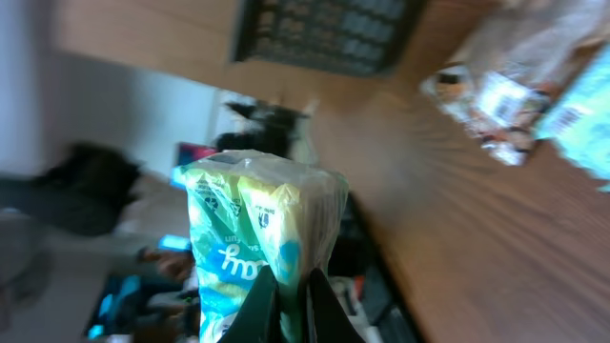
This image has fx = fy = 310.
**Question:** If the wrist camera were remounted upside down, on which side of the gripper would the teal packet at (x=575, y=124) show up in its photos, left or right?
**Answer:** left

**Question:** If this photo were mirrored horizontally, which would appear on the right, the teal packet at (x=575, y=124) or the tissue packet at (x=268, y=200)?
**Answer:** the tissue packet

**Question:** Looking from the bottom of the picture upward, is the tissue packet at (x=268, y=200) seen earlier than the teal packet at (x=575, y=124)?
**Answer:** yes

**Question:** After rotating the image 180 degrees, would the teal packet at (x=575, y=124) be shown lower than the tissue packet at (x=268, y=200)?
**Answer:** yes

